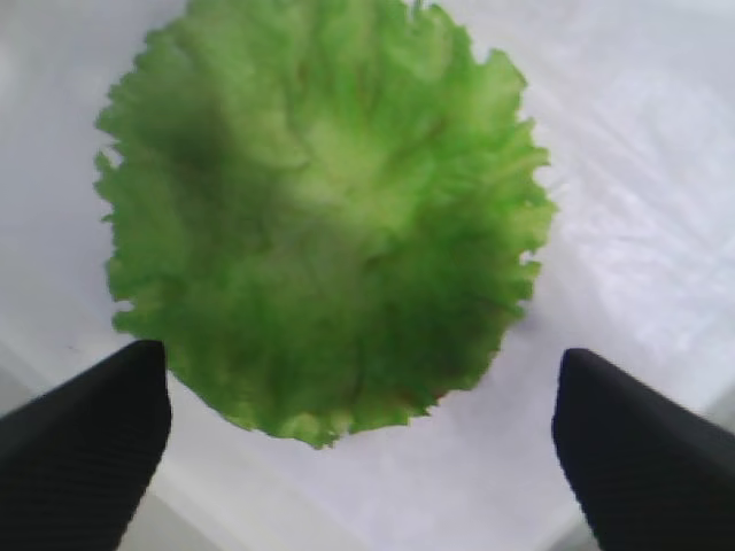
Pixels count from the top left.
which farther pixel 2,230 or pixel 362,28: pixel 2,230
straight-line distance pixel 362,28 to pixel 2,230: 134 millimetres
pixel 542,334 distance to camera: 155 millimetres
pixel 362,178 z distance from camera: 137 millimetres
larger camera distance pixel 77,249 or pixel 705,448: pixel 77,249
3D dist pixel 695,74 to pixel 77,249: 180 millimetres
